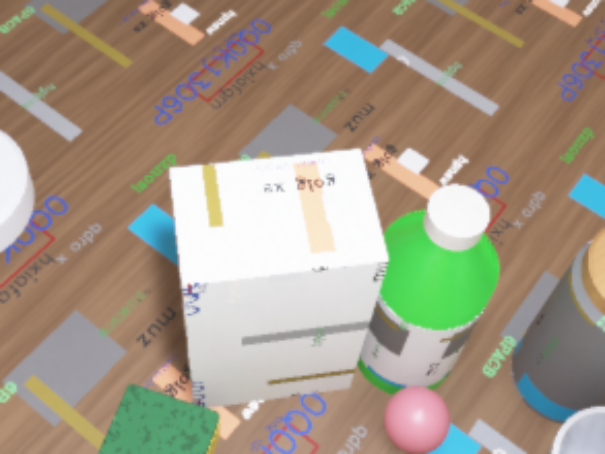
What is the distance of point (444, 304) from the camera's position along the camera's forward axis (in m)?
0.46

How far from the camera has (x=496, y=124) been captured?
67.9 cm

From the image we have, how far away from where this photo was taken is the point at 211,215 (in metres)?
0.43

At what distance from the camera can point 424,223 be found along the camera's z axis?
0.45 m

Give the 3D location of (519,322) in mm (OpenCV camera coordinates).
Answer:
(143, 63, 594)

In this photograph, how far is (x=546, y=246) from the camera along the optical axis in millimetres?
626

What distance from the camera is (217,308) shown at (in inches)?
17.09

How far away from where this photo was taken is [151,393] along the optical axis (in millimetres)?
515

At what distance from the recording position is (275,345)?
48.5cm

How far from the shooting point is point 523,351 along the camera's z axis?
1.788ft
